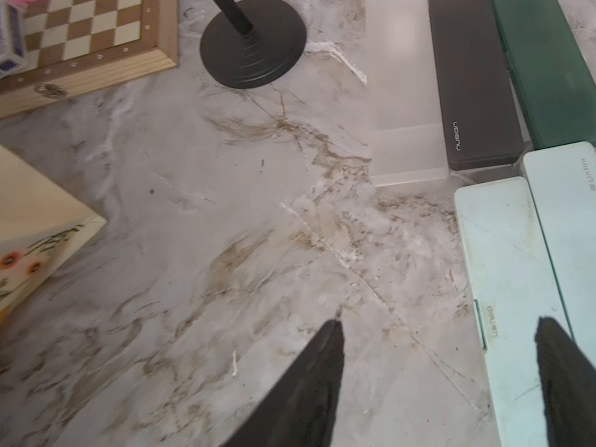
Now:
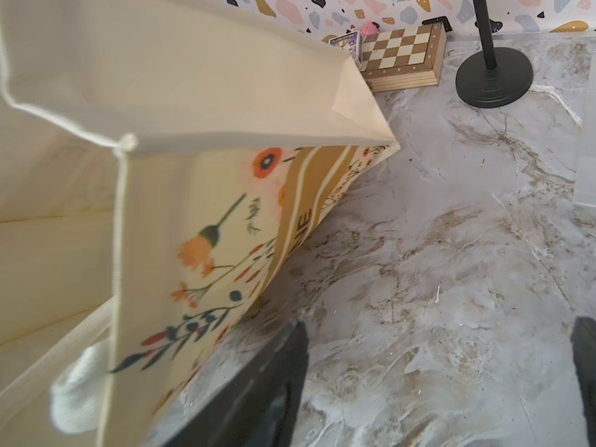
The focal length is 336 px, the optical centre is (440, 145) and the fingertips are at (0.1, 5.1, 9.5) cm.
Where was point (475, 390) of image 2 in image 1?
out of view
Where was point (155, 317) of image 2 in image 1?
out of view
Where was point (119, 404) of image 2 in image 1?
out of view
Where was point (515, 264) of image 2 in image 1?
[323, 284]
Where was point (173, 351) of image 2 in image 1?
out of view
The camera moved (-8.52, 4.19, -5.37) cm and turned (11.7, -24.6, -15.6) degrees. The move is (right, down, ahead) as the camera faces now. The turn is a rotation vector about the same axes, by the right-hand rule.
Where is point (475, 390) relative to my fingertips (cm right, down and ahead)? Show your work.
Same point in image 1: out of view, so can't triangulate
Depth by eye ≈ 27.6 cm
Right of the camera ≈ 2.9 cm
Down from the camera ≈ 18.8 cm
Offset = (right, down, depth) − fingertips = (2.9, 18.8, 27.6) − (0.1, 5.1, 9.5) = (2.8, 13.7, 18.1) cm
Between the fingers? no
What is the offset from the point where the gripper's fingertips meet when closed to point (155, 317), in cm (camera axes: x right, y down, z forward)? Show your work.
Same point in image 1: out of view, so can't triangulate
Depth by eye ≈ 16.0 cm
Right of the camera ≈ -13.6 cm
Down from the camera ≈ 7.7 cm
Offset = (right, down, depth) − fingertips = (-13.6, 7.7, 16.0) − (0.1, 5.1, 9.5) = (-13.7, 2.6, 6.5) cm
Between the fingers? no
